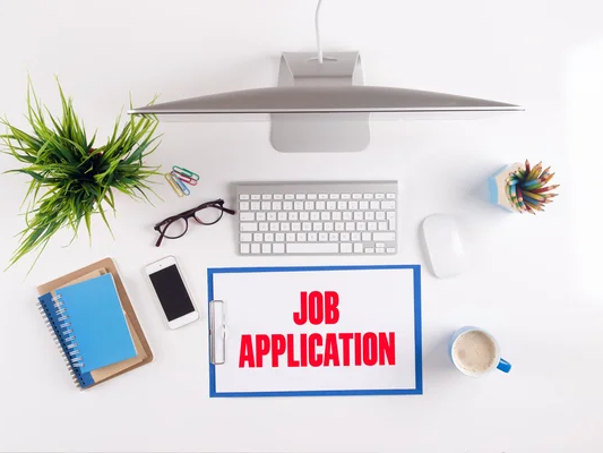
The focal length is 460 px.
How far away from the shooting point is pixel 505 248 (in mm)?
1020

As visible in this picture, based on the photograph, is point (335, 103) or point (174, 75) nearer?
point (335, 103)

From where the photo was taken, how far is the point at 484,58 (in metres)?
1.00

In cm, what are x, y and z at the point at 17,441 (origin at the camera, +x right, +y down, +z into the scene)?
(-63, 48, 100)

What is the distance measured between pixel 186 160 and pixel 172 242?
0.18 m

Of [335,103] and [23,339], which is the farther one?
[23,339]

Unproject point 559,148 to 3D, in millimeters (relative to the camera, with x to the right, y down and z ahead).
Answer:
(563, -169, 1014)

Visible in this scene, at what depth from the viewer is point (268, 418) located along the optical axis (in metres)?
1.01

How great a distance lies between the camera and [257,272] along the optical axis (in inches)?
39.5

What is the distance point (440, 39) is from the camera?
99cm

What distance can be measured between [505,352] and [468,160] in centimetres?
43

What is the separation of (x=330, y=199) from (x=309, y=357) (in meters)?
0.35

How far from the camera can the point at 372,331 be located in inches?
40.0

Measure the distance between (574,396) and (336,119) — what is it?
0.80m

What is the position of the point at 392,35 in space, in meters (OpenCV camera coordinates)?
(0.19, -0.41, 0.99)

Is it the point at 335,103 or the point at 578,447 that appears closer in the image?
the point at 335,103

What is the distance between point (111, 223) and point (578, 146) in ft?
3.40

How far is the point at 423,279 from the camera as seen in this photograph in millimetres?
1014

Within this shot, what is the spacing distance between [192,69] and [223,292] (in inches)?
19.3

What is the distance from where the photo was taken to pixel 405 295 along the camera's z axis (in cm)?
102

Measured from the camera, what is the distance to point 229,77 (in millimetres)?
987
